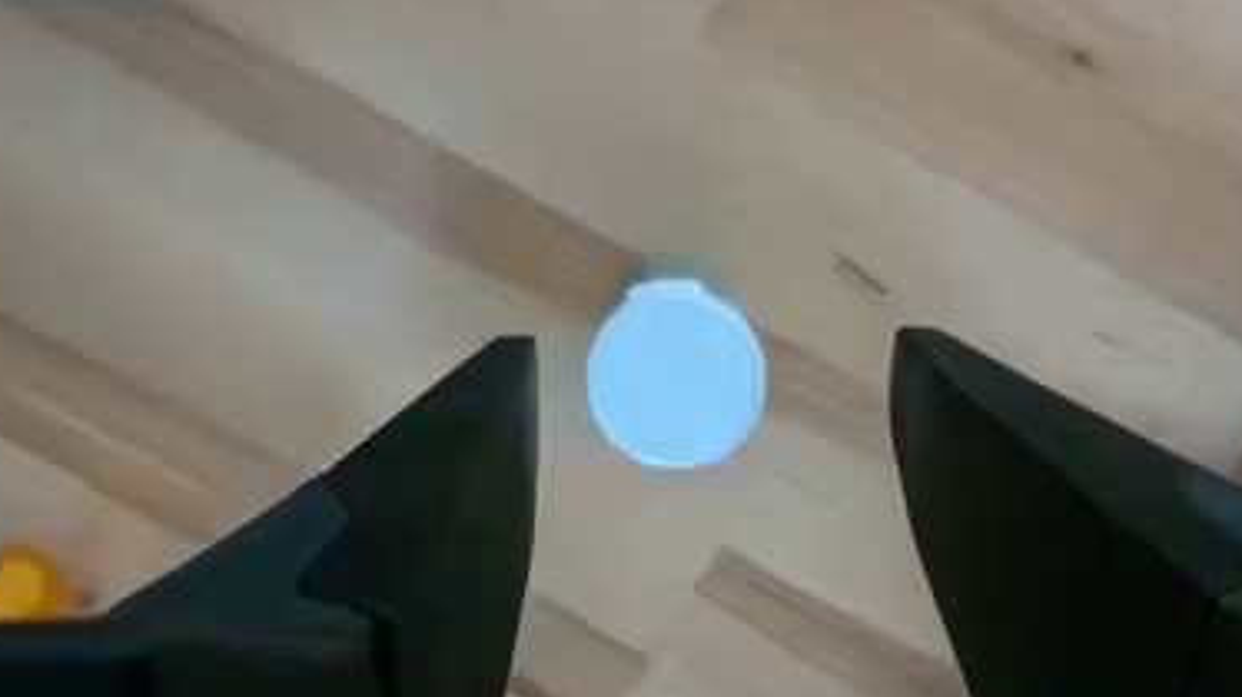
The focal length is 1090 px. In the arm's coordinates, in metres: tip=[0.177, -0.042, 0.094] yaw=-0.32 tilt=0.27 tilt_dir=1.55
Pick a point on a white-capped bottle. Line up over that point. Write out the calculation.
White-capped bottle: at (675, 376)
Where the gripper would land: (731, 306)
Offset right in the picture ≈ -0.008 m
Offset up in the picture ≈ -0.010 m
Picture right, in the arm's axes = (cos(yaw), sin(yaw)) = (cos(-0.32), sin(-0.32)) = (0.949, -0.315)
Picture up, in the arm's axes = (-sin(yaw), cos(yaw)) = (0.315, 0.949)
Move = offset right * picture right + offset up * picture up = -0.008 * (0.949, -0.315) + (-0.010) * (0.315, 0.949) = (-0.011, -0.007) m
Target = tip + move = (0.177, -0.042) + (-0.011, -0.007) = (0.166, -0.049) m
Length of the move = sqrt((-0.011)^2 + (-0.007)^2) = 0.013 m
Lined up before the move (within 0.02 m)? 0.013 < 0.02, so yes
